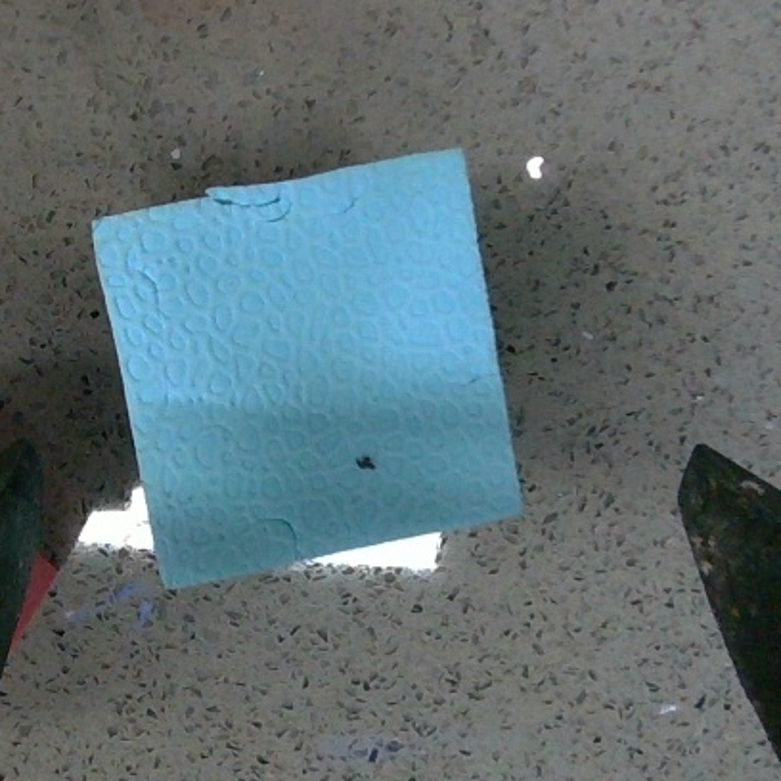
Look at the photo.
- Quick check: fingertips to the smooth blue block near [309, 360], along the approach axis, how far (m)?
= 0.019
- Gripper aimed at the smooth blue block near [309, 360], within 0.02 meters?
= Yes
